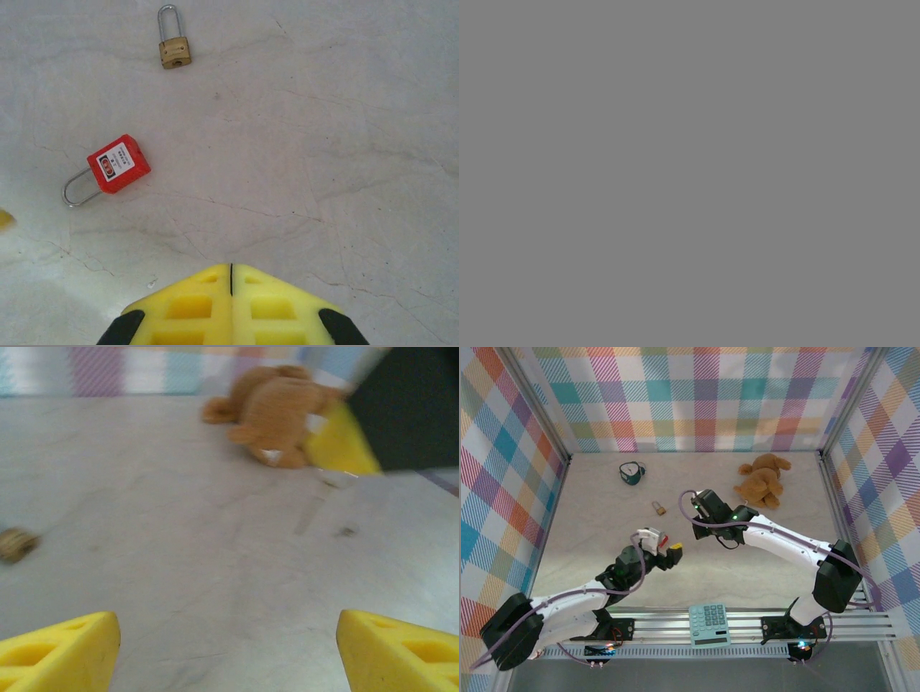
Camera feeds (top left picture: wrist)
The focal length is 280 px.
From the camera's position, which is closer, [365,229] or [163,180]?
[365,229]

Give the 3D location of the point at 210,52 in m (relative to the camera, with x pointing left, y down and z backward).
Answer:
(0.016, -0.126, -0.292)

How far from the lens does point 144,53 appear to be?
11.87 inches

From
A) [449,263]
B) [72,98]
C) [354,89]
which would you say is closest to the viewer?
[449,263]

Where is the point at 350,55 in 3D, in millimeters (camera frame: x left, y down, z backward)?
(-122, -116, -274)

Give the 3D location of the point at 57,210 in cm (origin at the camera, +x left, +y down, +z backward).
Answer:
(16.8, 3.6, -27.8)

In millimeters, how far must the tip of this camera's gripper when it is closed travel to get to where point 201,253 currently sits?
167

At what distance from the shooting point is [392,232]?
238 millimetres

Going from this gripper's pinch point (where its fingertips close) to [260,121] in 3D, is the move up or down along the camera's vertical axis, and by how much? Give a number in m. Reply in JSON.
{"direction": "up", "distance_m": 0.085}

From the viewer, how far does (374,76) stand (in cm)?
26.7

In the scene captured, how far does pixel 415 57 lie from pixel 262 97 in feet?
0.488

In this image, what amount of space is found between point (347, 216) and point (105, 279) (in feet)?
0.739

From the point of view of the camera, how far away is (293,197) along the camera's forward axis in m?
0.253

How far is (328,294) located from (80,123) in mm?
290

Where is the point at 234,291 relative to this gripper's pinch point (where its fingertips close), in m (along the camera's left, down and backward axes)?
(-0.001, -0.005, 0.021)

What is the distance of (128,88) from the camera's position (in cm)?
29.6

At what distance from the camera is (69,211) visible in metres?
0.276

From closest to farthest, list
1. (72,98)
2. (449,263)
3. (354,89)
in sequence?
1. (449,263)
2. (354,89)
3. (72,98)

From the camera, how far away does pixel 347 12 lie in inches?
11.16

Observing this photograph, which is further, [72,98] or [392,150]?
[72,98]

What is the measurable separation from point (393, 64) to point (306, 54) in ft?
0.269

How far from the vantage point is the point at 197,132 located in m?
0.277

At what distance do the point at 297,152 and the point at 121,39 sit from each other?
0.226m

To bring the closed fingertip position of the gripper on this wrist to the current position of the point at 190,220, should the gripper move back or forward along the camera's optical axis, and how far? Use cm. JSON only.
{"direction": "forward", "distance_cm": 16.8}

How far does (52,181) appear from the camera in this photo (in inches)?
11.21

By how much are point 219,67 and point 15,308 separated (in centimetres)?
30.4

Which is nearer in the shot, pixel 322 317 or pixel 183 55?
pixel 322 317
